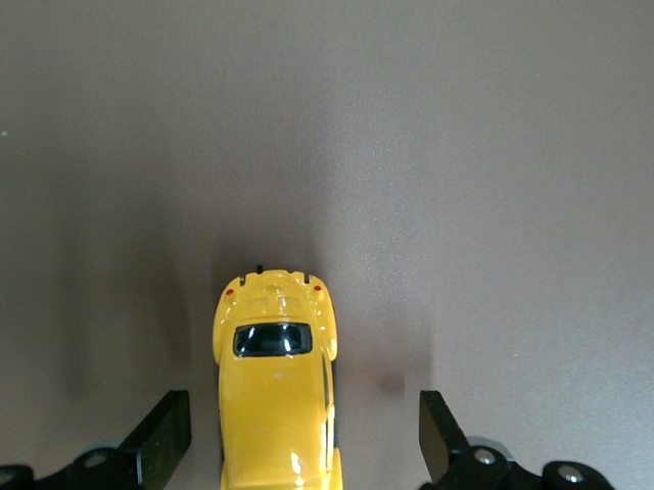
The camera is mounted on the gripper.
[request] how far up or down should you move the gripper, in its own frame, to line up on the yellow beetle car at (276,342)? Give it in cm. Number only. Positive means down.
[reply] -3.5
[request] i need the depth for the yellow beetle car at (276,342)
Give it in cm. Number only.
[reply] 13.0
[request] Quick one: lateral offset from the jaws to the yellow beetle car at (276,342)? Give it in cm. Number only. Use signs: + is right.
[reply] -0.7
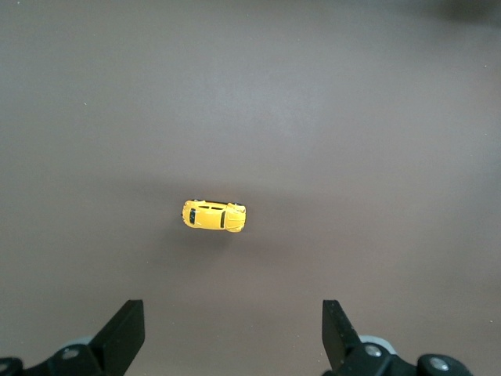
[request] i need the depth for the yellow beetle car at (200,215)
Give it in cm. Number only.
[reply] 48.8
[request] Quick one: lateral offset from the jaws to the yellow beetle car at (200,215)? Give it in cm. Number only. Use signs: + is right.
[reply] -7.4
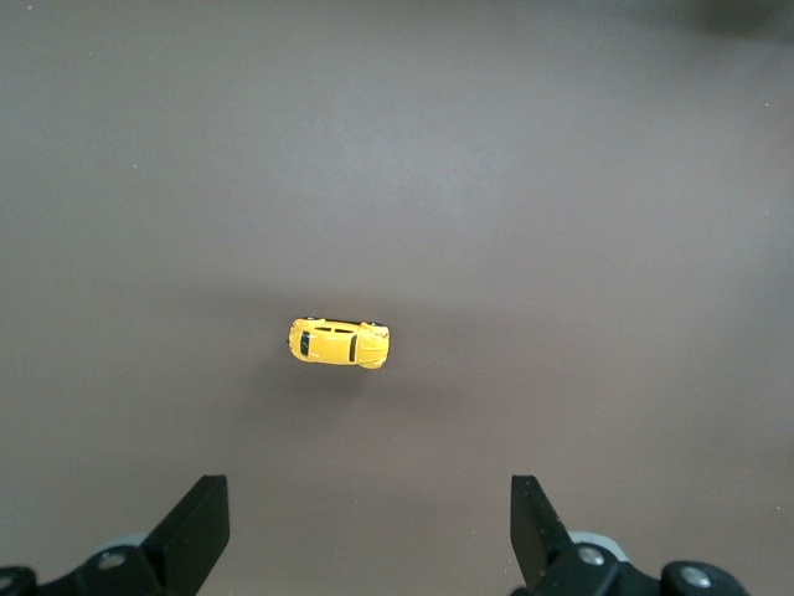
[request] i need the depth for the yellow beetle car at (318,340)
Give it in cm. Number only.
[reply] 49.0
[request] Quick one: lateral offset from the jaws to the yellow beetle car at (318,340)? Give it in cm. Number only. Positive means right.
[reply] -7.4
